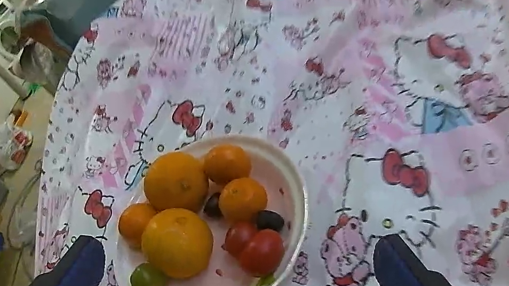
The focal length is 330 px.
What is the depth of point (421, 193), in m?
0.227
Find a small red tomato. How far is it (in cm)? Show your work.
Location: (262, 255)
Edges: (247, 273), (279, 235)
Size in pixels = sqrt((279 - 247)**2 + (273 - 235)**2) = 50 px
Real size ~ 3.8 cm
Distance = focal length * real size / size in pixels = 330 * 3.8 / 50 = 25.1 cm
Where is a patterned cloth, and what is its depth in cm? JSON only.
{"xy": [466, 79], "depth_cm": 25.9}
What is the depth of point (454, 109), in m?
0.251
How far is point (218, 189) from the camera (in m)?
0.317
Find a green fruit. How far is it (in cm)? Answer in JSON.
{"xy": [149, 282], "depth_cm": 25.7}
